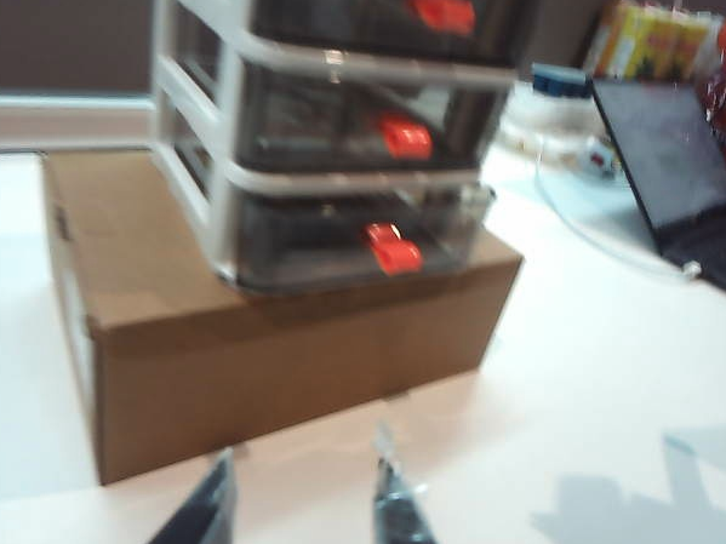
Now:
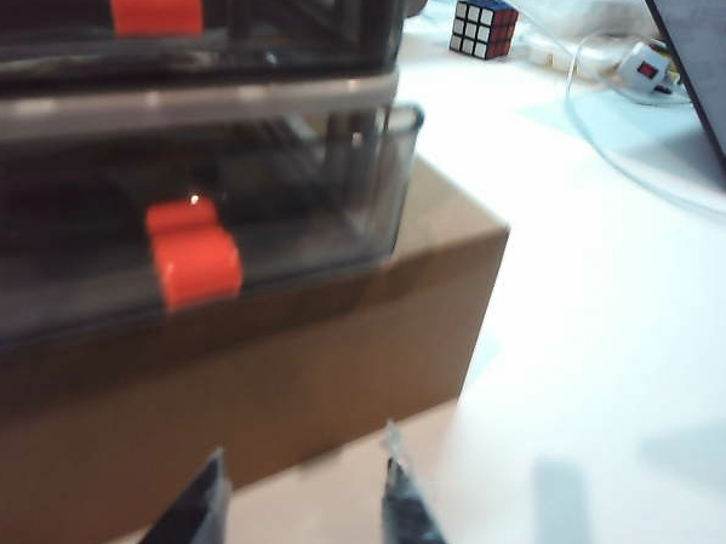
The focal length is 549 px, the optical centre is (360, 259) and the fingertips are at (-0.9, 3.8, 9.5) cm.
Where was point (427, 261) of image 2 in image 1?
[478, 272]
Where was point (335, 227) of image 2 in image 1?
[435, 248]
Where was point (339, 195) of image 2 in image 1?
[434, 232]
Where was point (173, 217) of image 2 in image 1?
[380, 235]
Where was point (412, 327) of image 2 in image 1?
[463, 313]
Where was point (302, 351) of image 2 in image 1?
[407, 318]
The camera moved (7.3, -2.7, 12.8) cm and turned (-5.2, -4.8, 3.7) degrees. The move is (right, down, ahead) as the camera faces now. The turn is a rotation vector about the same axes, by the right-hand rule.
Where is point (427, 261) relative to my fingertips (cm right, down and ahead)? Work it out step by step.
Same point in image 1: (478, 272)
Lens distortion: small
With the camera's turn undone = (478, 272) rotated by (5.2, 4.8, -3.7) degrees = (526, 213)
Disparity in x = 526 - 427 = 99 px
Pixels from centre = 526 - 360 = 166 px
Depth = (focal length * move right - pixels from centre * move ahead) / disparity = (549 * 7.3 - 166 * 12.8) / 99 = (4007.7 - 2124.8) / 99 = 1882.9 / 99 = 19.0 cm
Right of the camera = (x - centre x) * depth / focal length = (427 - 360) * 19.0 / 549 = 2.3 cm
Down from the camera = (y - centre y) * depth / focal length = (261 - 259) * 19.0 / 549 = 0.1 cm
Offset = (right, down, depth) - fingertips = (2.3, 0.1, 19.0) - (-0.9, 3.8, 9.5) = (3.2, -3.7, 9.5) cm
Between the fingers? no
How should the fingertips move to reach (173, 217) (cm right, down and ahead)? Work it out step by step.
Same point in image 1: (380, 235)
Lens distortion: small
With the camera's turn undone = (380, 235) rotated by (5.2, 4.8, -3.7) degrees = (423, 182)
Disparity in x = 423 - 173 = 250 px
Pixels from centre = 423 - 360 = 63 px
Depth = (focal length * move right - pixels from centre * move ahead) / disparity = (549 * 7.3 - 63 * 12.8) / 250 = (4007.7 - 806.4) / 250 = 3201.3 / 250 = 12.8 cm
Right of the camera = (x - centre x) * depth / focal length = (173 - 360) * 12.8 / 549 = -4.4 cm
Down from the camera = (y - centre y) * depth / focal length = (217 - 259) * 12.8 / 549 = -1.0 cm
Offset = (right, down, depth) - fingertips = (-4.4, -1.0, 12.8) - (-0.9, 3.8, 9.5) = (-3.5, -4.8, 3.3) cm
Between the fingers? no
